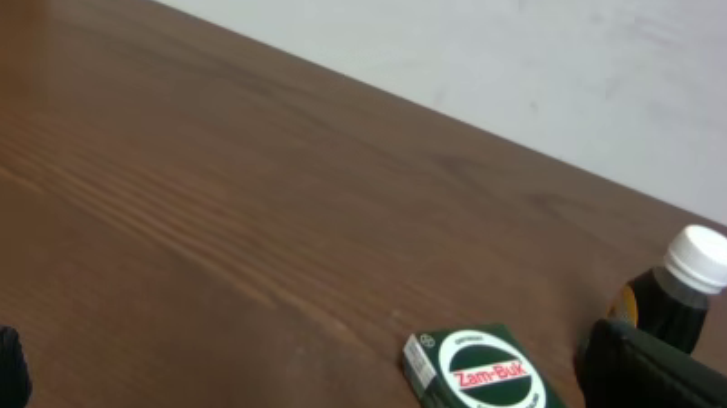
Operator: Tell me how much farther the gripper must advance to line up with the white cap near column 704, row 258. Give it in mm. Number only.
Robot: 159
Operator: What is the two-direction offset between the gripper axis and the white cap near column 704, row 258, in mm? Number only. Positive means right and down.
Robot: 200, 101
